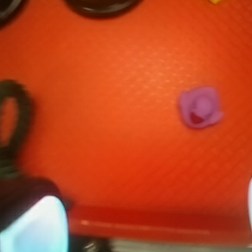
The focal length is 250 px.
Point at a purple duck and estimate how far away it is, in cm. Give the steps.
Pixel: (201, 108)
Edges: (179, 112), (220, 103)
Apparent span = √((220 − 179)² + (112 − 103)²) = 42 px
Actual span ≈ 4.0 cm
Distance = focal length × actual span ÷ apparent span = 250 × 4.0 ÷ 42 = 23.8 cm
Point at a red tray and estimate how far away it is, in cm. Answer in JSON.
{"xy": [156, 17], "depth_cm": 25.2}
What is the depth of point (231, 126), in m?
0.238
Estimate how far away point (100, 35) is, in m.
0.248
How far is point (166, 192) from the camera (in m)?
0.227
